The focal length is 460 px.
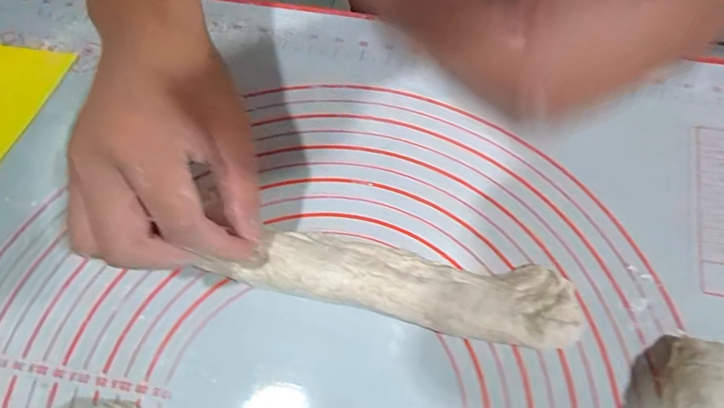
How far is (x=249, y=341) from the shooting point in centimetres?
28.3

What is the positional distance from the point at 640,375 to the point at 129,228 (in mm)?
284

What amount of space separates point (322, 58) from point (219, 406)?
0.249 m

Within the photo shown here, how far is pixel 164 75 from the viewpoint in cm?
22.7

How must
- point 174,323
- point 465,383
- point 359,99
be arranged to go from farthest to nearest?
point 359,99, point 174,323, point 465,383

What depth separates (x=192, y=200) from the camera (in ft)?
0.729

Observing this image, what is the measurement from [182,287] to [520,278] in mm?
210

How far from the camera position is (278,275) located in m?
0.268

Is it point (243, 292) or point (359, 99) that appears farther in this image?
point (359, 99)

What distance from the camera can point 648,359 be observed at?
0.833 feet

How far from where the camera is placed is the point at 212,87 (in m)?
0.241

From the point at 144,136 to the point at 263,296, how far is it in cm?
12.2

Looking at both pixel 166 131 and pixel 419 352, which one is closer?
pixel 166 131

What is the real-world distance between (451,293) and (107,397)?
20.7 cm

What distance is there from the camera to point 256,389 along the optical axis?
27.2 centimetres

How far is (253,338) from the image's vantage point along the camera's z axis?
0.284 m

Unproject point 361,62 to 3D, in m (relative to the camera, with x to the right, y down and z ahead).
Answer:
(0.001, -0.105, 0.355)

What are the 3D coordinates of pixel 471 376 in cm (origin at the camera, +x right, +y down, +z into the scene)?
(6.5, 10.1, 26.1)

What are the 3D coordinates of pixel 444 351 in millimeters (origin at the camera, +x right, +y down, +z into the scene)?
(50, 88, 268)

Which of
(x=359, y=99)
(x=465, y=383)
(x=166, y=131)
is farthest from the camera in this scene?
(x=359, y=99)

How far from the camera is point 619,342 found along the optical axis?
0.260 metres

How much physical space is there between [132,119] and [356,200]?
0.142 m

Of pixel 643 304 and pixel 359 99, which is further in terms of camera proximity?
pixel 359 99
